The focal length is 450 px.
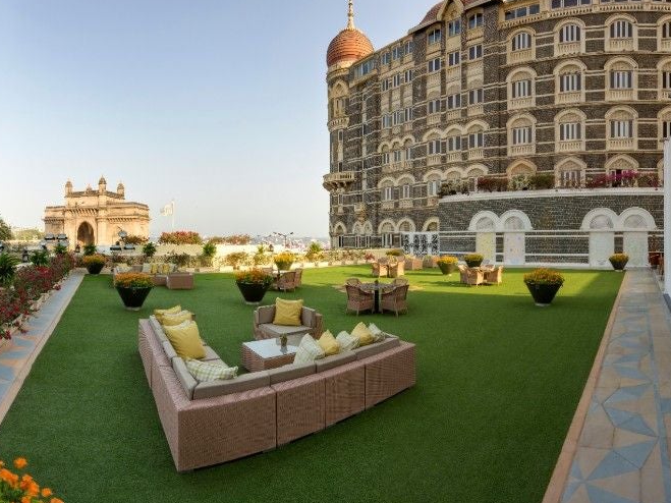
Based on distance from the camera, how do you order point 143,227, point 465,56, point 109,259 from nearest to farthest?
point 109,259
point 465,56
point 143,227

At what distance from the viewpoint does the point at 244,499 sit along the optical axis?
172 inches

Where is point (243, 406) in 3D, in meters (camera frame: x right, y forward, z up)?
(-1.01, 4.99, -1.70)

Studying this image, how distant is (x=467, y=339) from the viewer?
10365 millimetres

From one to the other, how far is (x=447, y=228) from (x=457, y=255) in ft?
6.79

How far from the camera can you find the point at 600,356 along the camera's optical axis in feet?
29.0

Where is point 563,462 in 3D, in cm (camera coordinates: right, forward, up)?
(241, 494, -223)

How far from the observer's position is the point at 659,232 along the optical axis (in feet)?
90.5

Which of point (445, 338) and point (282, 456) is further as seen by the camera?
point (445, 338)

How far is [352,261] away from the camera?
34307 mm

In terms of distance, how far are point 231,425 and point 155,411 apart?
1.99 m

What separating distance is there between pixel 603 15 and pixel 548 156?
9852 mm

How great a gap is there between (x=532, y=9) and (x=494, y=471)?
119 ft

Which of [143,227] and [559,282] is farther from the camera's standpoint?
[143,227]

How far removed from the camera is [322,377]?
5.71m

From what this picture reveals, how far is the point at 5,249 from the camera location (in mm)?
26720

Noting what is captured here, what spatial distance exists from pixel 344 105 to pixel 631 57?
24.8 m

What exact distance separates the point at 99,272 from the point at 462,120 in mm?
28078

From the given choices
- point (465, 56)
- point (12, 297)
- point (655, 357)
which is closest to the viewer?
point (655, 357)

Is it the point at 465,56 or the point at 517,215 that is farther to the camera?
the point at 465,56

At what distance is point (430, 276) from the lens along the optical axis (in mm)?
24037

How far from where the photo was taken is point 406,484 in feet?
15.1

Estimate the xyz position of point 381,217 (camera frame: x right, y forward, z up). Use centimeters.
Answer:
(427, 4271, 322)
